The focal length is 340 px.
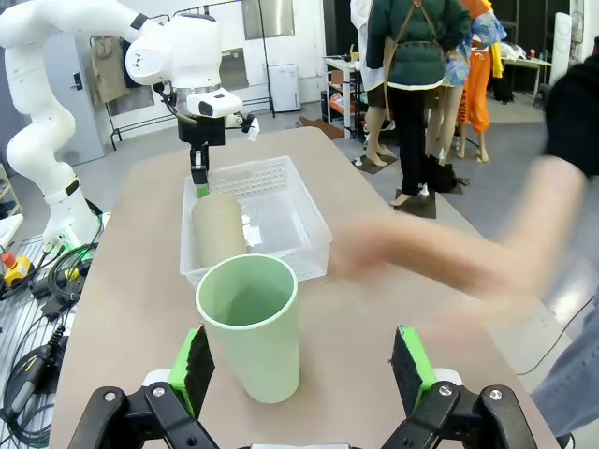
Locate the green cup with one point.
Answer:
[250,324]

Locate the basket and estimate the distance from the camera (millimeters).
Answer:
[314, 245], 452 millimeters

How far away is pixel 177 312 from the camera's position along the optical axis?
469 millimetres

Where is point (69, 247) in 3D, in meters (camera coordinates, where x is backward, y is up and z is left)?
(-0.796, -0.029, 0.642)

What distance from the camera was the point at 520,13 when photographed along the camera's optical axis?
354.5cm

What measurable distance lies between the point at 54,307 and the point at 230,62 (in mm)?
3609

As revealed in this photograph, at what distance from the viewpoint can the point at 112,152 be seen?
3.444 meters

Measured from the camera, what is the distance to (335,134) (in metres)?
3.146

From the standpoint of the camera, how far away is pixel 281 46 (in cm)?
356.0

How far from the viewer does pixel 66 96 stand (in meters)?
2.851

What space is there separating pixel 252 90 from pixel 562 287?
3.685 m

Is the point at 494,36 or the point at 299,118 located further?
the point at 299,118

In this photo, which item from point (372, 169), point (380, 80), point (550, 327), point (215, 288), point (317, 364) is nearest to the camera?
point (215, 288)

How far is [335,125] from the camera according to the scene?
3.306 metres

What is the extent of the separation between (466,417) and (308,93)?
430.2 cm

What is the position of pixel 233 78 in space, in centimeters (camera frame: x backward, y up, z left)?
(-363.0, 185.7, 77.9)

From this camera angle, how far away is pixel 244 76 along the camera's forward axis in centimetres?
365.4

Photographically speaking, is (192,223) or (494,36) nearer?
(192,223)

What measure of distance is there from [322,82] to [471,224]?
2747 millimetres
